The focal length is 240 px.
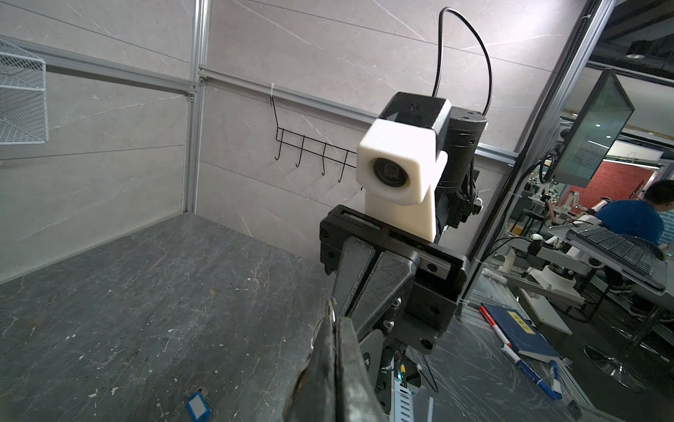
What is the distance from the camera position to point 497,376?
57.5cm

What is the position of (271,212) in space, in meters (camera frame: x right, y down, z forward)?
(-0.243, 0.042, 0.873)

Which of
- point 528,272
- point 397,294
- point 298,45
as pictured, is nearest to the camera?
point 397,294

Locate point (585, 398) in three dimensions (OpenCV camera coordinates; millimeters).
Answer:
(608, 455, 578)

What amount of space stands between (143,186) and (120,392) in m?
0.546

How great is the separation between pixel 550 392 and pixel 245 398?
0.691 metres

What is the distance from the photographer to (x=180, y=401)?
37.7cm

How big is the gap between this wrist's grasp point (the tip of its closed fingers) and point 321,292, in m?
0.626

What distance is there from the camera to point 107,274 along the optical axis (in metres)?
0.548

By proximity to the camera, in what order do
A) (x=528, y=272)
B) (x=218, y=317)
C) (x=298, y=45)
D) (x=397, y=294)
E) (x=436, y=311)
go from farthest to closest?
(x=528, y=272), (x=298, y=45), (x=218, y=317), (x=436, y=311), (x=397, y=294)

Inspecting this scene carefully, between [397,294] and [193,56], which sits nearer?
[397,294]

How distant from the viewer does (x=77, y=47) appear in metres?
0.499

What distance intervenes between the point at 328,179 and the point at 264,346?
47.5 cm

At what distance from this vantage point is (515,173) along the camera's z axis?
631 millimetres

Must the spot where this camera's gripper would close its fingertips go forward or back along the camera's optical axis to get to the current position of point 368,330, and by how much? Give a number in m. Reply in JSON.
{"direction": "forward", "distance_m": 0.030}

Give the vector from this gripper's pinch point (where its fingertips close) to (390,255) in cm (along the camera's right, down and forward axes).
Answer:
(3.3, -2.0, 4.7)

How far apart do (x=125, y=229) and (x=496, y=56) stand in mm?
1139

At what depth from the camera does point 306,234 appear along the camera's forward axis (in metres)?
0.857

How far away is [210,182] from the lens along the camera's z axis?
2.946 ft

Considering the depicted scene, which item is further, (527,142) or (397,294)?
(527,142)

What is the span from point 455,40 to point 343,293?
2.387 ft

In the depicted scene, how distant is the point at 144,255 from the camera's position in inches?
24.97

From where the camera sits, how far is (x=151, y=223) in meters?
0.771

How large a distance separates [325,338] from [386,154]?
0.071m

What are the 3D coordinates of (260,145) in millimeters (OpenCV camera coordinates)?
(-264, -175, 818)

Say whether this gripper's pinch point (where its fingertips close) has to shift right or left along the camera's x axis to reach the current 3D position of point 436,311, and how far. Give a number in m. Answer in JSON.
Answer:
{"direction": "right", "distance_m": 0.066}
